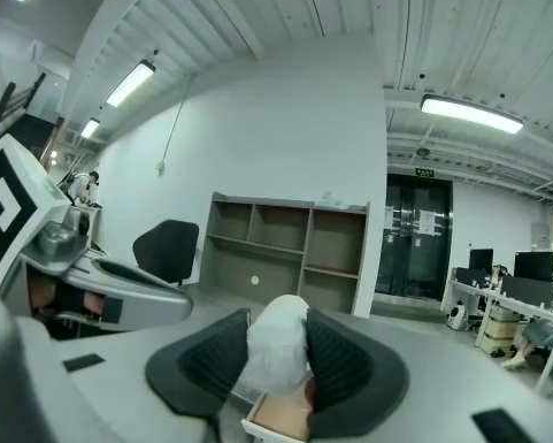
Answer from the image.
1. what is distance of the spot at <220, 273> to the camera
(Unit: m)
1.082
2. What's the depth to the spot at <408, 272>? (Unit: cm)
268.5
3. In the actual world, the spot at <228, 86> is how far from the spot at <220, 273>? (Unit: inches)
63.1
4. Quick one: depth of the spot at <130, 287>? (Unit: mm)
98
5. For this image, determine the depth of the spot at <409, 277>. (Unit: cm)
266.0
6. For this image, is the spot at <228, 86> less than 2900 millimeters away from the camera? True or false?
True
